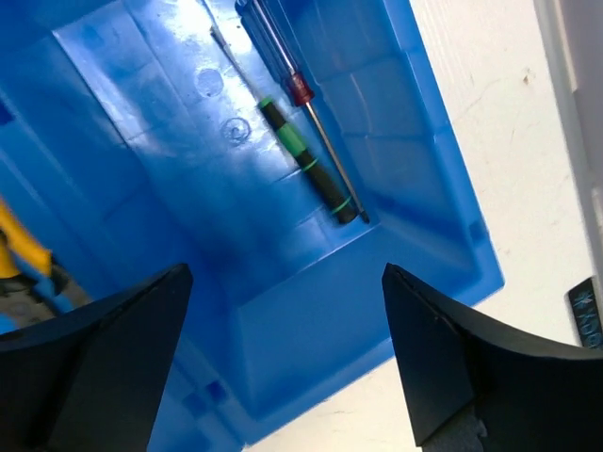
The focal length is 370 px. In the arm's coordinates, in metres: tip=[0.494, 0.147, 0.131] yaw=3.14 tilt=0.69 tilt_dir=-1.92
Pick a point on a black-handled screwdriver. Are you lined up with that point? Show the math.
Black-handled screwdriver: pixel (306, 160)
Where the gripper would land if lowered vertically: (248, 215)
Error right in the image ≈ 0.034 m
Error up in the image ≈ 0.039 m
Image right, in the arm's axes = (cos(yaw), sin(yaw)) = (cos(3.14), sin(3.14)) = (-1.000, 0.002)
Image up, in the arm's axes = (-sin(yaw), cos(yaw)) = (-0.002, -1.000)
Move = error right × image right + error up × image up = 0.034 × (-1.000, 0.002) + 0.039 × (-0.002, -1.000) = (-0.034, -0.039) m
Target = tip + move = (0.494, 0.147) + (-0.034, -0.039) = (0.460, 0.108) m
Length of the move = √((-0.034)² + (-0.039)²) = 0.052 m
Lined up (within 0.02 m)? 0.052 ≥ 0.02, so no
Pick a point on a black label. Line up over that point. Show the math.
Black label: pixel (586, 312)
Where the gripper would land if lowered vertically: (248, 215)
Error right in the image ≈ 0.337 m
Error up in the image ≈ -0.115 m
Image right, in the arm's axes = (cos(yaw), sin(yaw)) = (cos(3.14), sin(3.14)) = (-1.000, 0.002)
Image up, in the arm's axes = (-sin(yaw), cos(yaw)) = (-0.002, -1.000)
Move = error right × image right + error up × image up = 0.337 × (-1.000, 0.002) + (-0.115) × (-0.002, -1.000) = (-0.337, 0.116) m
Target = tip + move = (0.494, 0.147) + (-0.337, 0.116) = (0.157, 0.263) m
Length of the move = √((-0.337)² + 0.116²) = 0.356 m
Lined up before the move (within 0.02 m)? 0.356 ≥ 0.02, so no
